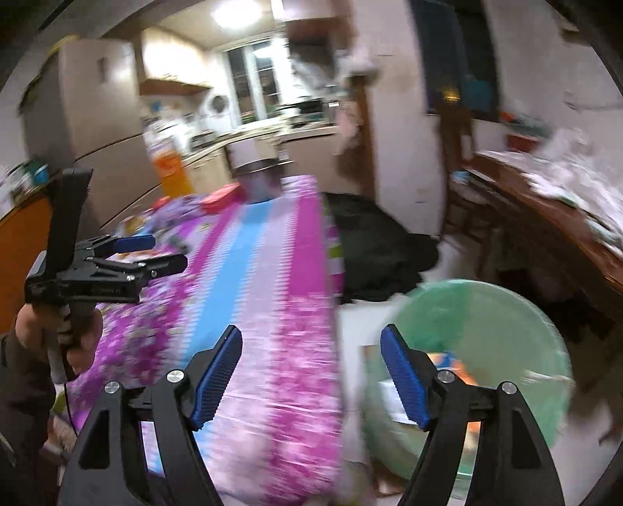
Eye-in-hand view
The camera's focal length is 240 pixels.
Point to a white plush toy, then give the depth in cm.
not visible
